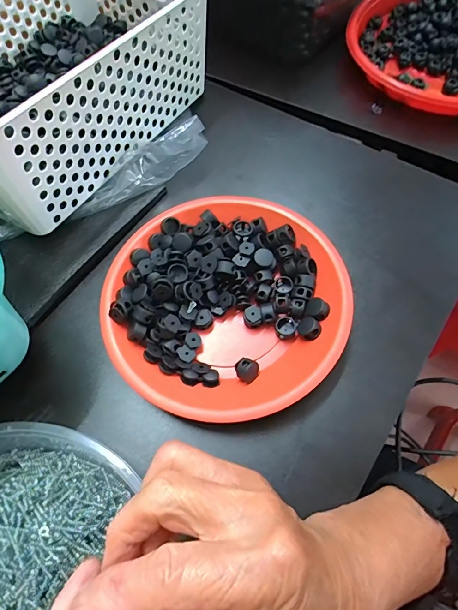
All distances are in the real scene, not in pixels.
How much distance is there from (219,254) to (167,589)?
23.2 centimetres

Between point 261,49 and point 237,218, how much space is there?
0.241 metres

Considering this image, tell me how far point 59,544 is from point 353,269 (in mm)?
301

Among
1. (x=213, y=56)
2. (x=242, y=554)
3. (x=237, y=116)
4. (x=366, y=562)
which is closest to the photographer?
(x=242, y=554)

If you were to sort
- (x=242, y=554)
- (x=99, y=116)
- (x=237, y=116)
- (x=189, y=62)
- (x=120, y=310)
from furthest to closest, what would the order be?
(x=237, y=116)
(x=189, y=62)
(x=99, y=116)
(x=120, y=310)
(x=242, y=554)

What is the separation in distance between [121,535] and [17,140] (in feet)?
0.854

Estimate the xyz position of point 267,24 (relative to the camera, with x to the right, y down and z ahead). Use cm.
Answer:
(4.3, -31.3, 40.9)

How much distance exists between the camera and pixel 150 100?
35.9 centimetres

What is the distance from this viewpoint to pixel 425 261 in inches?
12.62

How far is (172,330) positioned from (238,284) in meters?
0.069

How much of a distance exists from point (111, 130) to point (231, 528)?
12.93 inches

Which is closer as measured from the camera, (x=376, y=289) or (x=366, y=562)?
(x=366, y=562)

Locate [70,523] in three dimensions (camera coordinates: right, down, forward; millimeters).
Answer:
(-103, 141, 238)

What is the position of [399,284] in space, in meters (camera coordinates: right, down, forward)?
(0.149, -0.018, 0.320)

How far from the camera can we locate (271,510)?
0.521ft

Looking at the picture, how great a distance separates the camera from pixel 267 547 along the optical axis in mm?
141

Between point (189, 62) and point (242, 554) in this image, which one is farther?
point (189, 62)

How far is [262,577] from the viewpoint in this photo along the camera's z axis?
0.136 meters

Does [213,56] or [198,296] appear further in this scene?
[213,56]

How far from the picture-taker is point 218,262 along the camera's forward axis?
0.300 m

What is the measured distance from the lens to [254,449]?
0.267 meters

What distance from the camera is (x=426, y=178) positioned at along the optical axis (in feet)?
1.208

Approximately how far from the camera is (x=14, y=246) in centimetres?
34.0
